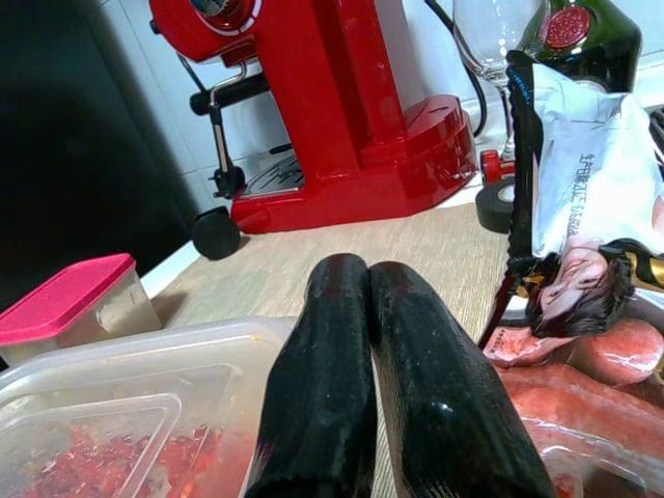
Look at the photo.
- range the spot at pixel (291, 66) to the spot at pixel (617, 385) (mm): 329
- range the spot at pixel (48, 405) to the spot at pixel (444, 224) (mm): 288
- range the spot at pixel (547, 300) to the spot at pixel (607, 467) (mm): 62
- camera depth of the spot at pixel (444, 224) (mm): 343
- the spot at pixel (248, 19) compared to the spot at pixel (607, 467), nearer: spot at pixel (607, 467)
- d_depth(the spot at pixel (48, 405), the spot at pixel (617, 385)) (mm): 90
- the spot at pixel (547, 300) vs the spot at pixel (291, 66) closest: spot at pixel (547, 300)
